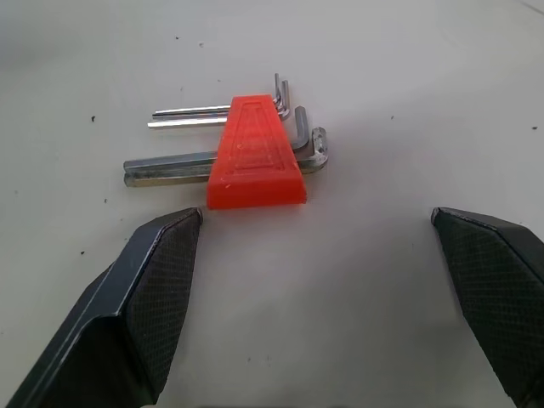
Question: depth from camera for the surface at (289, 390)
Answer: 3.1 inches

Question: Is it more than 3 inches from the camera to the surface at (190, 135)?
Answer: Yes

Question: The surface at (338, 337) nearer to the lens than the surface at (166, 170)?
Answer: Yes

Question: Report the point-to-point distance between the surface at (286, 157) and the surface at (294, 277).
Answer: 1.4 inches

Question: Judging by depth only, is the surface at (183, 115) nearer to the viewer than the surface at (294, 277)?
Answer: No

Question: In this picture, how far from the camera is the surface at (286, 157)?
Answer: 3.9 inches

